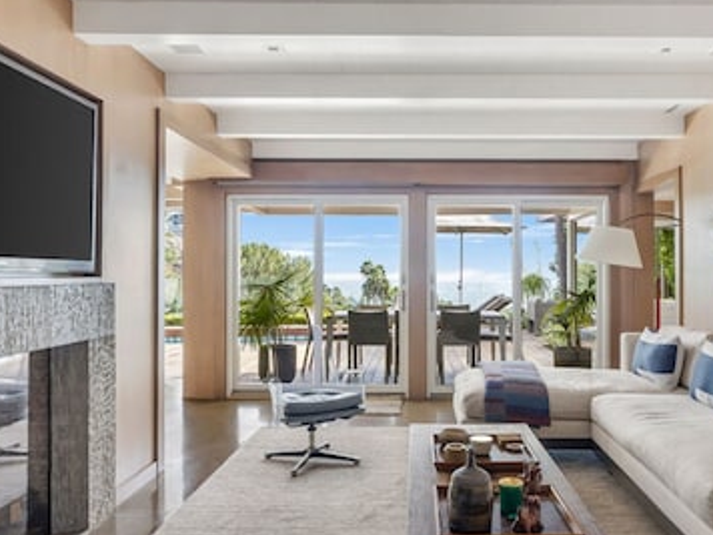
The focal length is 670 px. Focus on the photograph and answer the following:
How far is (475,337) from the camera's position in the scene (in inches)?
266

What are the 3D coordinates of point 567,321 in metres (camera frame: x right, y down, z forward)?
(2.18, 0.56, 6.74)

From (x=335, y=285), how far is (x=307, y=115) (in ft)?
6.44

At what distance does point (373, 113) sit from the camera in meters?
5.56

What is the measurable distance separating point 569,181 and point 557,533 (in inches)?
198

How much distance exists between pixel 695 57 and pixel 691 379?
200cm

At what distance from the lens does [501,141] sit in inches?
255

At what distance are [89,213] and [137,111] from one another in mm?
998

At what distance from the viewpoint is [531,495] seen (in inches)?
91.9

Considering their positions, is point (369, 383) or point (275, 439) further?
point (369, 383)

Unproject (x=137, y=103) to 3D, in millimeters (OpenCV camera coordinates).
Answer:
(-1306, -988, 4214)

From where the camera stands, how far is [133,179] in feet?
13.5

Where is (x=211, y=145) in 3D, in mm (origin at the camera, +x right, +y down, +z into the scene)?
(-1151, -983, 5573)

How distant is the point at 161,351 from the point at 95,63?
5.95ft

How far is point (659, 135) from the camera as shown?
5.49 m

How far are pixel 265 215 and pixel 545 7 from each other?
4.31m

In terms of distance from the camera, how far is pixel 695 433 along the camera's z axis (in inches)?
121

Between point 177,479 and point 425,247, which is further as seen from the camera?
point 425,247

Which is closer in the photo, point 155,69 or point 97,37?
point 97,37

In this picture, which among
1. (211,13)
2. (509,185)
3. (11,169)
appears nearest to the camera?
(11,169)

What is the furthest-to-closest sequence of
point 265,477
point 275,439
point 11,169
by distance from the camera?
point 275,439, point 265,477, point 11,169

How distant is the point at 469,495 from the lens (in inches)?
83.2

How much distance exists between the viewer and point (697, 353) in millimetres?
4232
